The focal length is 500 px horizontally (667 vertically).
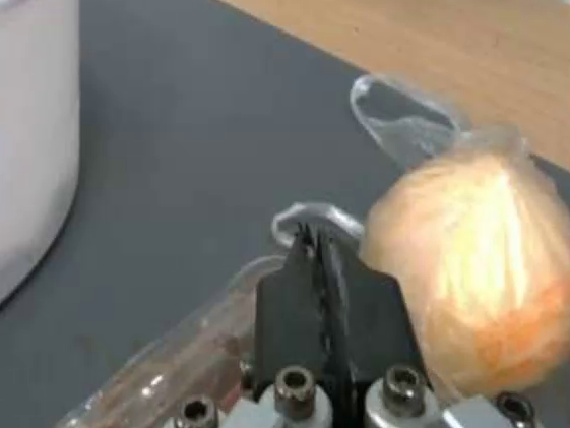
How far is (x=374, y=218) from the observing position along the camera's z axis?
0.637 feet

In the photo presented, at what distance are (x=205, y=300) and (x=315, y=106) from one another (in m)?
0.141

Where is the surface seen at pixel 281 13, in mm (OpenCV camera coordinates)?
(-3, -120, 405)

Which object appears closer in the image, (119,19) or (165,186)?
(165,186)

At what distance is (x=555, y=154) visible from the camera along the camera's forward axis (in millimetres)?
303

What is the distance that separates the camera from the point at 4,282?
18.2cm

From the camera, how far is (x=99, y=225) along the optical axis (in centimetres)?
22.3

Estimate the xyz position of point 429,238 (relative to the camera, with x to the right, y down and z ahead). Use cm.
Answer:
(4.9, 0.6, 17.1)

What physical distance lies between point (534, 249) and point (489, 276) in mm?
17

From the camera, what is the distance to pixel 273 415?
8.2 cm

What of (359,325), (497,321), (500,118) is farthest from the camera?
(500,118)

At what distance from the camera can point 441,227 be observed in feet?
0.561

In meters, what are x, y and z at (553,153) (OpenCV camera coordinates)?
(0.162, -0.028, 0.305)

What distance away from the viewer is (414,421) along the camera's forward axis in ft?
0.291

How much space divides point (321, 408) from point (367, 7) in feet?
1.241

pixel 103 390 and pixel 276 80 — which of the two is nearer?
pixel 103 390

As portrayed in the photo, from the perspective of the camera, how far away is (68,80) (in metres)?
0.195

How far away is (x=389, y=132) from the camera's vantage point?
0.281 metres

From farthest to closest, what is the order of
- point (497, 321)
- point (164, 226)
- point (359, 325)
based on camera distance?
point (164, 226)
point (497, 321)
point (359, 325)

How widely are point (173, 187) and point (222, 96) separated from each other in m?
0.077

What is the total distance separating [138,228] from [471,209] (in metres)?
0.141

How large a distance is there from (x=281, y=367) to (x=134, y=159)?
181mm
